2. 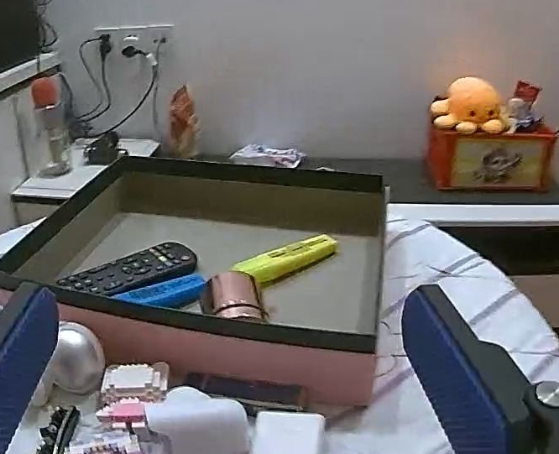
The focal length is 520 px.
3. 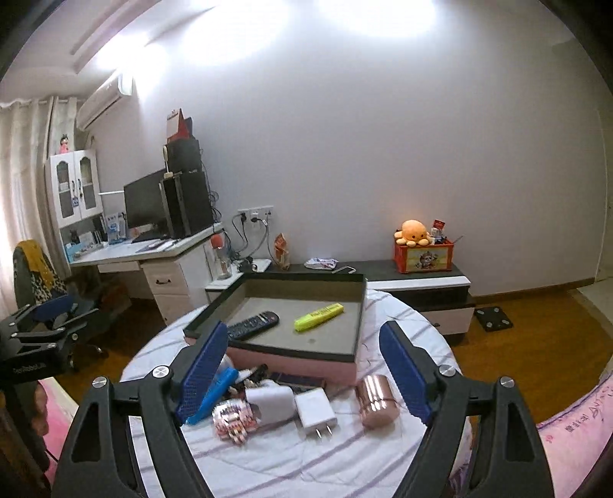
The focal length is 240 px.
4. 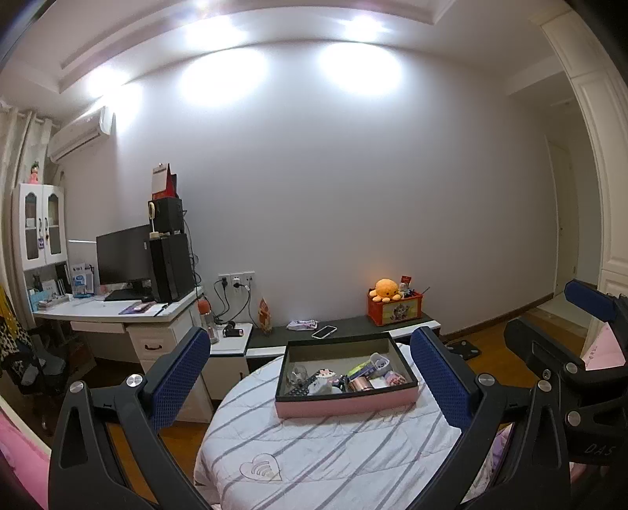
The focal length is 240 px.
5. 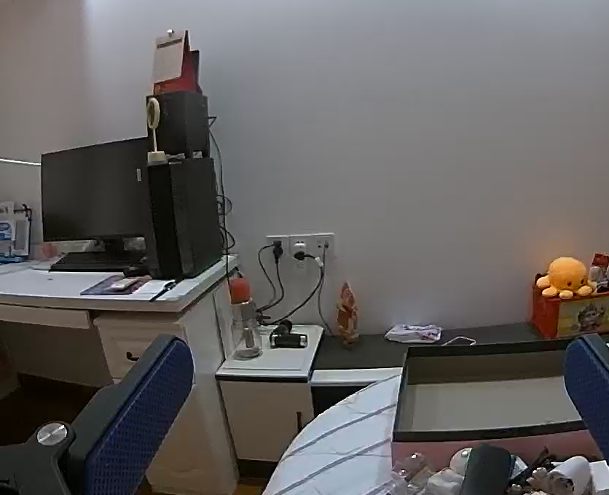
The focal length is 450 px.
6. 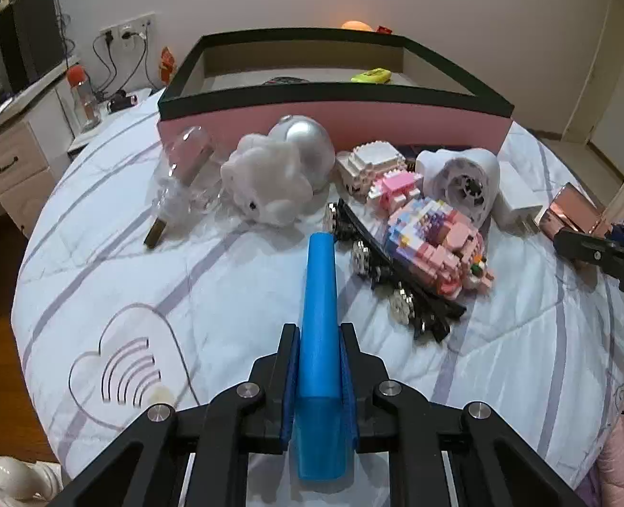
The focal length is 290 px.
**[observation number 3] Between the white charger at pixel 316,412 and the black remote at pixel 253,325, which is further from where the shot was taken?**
The black remote is further.

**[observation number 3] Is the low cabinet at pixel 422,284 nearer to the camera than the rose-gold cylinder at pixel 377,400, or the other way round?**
The rose-gold cylinder is the nearer one.

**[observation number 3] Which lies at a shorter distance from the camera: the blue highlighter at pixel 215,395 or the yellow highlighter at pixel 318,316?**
the blue highlighter

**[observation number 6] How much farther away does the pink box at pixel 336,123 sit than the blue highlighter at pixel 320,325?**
About 0.07 m further away.

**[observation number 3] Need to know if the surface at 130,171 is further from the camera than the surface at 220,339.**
yes

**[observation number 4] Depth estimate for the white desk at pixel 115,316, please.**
Around 0.94 m.

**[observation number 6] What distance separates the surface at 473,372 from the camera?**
I'd say 0.11 m.

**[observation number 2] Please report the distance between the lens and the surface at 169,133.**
1.49 m.

